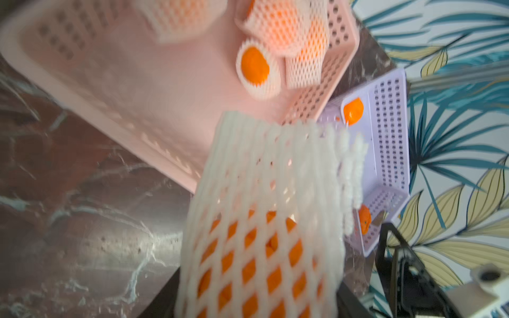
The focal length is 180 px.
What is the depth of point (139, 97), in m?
0.217
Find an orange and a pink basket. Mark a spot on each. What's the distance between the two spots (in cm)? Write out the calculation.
Orange: at (255, 67), depth ≈ 22.4 cm
Pink basket: at (154, 94), depth ≈ 22.4 cm
Offset across the image ≈ 13.1 cm
Depth offset = 22.4 − 22.4 = 0.0 cm
Distance = √(offset across the image² + depth offset²) = √(13.1² + 0.0²) = 13.1 cm
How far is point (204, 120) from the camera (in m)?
0.259
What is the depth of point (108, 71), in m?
0.199
